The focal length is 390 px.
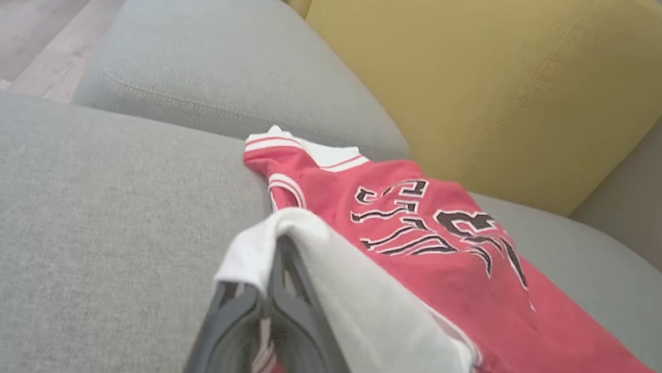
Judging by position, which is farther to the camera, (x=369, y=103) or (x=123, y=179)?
(x=369, y=103)

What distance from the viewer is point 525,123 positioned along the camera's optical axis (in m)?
0.67

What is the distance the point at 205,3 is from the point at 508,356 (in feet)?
3.12

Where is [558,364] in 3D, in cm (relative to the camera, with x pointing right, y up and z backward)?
(14.8, -11.7, -27.4)

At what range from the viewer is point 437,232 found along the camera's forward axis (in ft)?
1.04

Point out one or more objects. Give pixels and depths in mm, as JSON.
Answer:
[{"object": "yellow backrest", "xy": [471, 50], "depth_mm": 735}]

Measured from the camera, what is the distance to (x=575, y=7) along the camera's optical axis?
61.8 centimetres

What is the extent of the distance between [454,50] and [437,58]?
0.04m

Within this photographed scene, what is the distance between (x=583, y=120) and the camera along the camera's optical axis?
0.68 metres

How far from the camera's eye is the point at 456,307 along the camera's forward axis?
248 millimetres

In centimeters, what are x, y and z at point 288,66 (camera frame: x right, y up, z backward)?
(-7.9, 21.7, -72.2)

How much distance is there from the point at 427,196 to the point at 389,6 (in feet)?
2.61

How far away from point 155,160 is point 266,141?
10.3cm

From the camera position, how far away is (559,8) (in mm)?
628

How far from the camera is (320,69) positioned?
31.76 inches

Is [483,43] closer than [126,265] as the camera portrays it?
No

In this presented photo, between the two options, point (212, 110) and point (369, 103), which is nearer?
point (212, 110)

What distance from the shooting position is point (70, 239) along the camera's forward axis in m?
0.20
